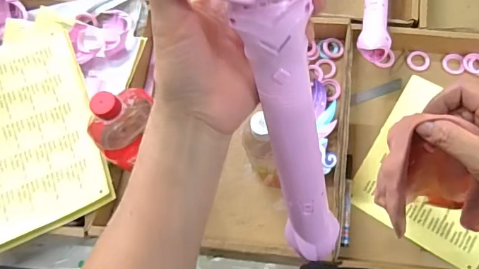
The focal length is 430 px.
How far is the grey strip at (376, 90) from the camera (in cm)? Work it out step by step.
Endpoints: (350, 100), (402, 83)
True span ≈ 9.0 cm
Span in the image = sqrt((402 - 350)^2 + (100 - 83)^2) = 55 px
Depth = focal length * true span / span in the image = 430 * 9.0 / 55 = 70.4 cm
